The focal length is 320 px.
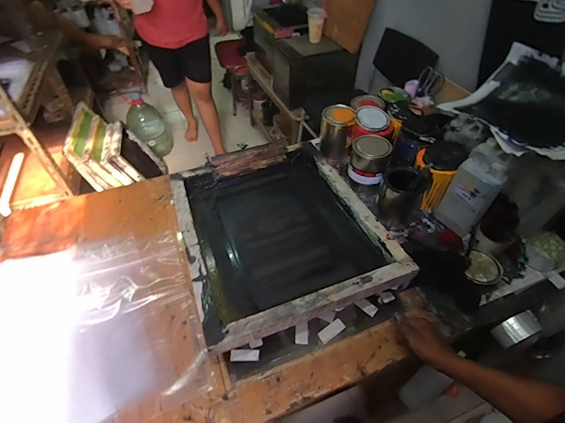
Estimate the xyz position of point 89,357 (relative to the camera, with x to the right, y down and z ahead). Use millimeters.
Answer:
(-385, 290, 645)

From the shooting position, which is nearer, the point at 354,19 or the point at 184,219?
the point at 184,219

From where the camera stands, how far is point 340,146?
40.96 inches

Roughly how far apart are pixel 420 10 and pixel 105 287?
1321 millimetres

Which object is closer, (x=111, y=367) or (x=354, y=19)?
(x=111, y=367)

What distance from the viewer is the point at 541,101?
83.5cm

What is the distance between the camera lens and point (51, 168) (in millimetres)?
1338

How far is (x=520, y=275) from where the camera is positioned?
785mm

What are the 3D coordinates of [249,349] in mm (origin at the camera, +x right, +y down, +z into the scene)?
(-68, 286, 671)

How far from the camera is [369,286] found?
67.0cm

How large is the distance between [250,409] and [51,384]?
1.406ft

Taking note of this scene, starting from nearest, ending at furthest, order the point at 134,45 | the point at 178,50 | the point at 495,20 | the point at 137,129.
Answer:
the point at 495,20, the point at 178,50, the point at 137,129, the point at 134,45

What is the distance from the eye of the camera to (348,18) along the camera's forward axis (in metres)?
1.47

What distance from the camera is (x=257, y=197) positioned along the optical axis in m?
0.93

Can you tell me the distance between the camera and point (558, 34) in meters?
0.87

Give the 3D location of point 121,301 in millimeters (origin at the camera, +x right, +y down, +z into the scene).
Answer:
(-367, 205, 736)

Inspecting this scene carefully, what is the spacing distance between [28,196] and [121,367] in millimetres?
1215

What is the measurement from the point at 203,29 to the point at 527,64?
5.011 ft

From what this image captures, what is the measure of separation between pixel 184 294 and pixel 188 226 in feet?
0.54

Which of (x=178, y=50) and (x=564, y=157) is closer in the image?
(x=564, y=157)

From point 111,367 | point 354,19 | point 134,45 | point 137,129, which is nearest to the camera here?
point 111,367

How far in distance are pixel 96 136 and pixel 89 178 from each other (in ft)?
0.78

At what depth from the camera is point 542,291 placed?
2.750 feet
